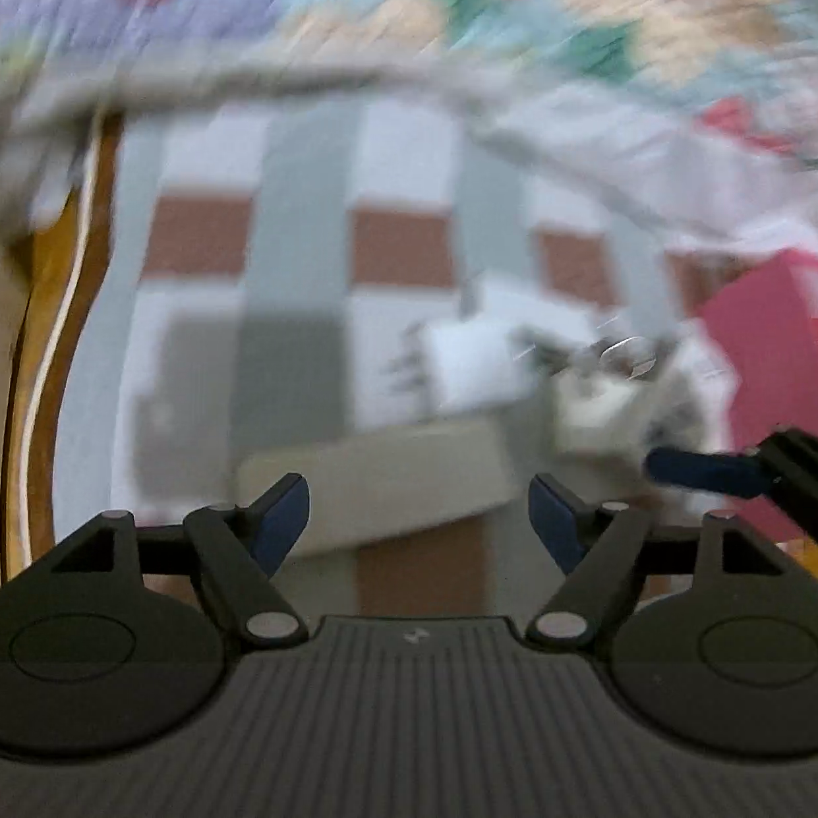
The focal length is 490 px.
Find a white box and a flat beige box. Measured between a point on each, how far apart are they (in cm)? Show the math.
White box: at (473, 363), depth: about 26.3 cm
Flat beige box: at (381, 488), depth: about 24.0 cm
Offset across the image: about 7.9 cm
Depth offset = 26.3 - 24.0 = 2.3 cm
Total distance = sqrt(offset across the image^2 + depth offset^2) = sqrt(7.9^2 + 2.3^2) = 8.2 cm
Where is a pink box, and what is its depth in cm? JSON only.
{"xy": [803, 356], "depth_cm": 25.6}
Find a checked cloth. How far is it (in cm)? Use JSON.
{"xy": [395, 251], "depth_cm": 31.4}
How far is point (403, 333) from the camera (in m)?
0.294
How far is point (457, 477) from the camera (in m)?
0.252
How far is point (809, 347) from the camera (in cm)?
25.2
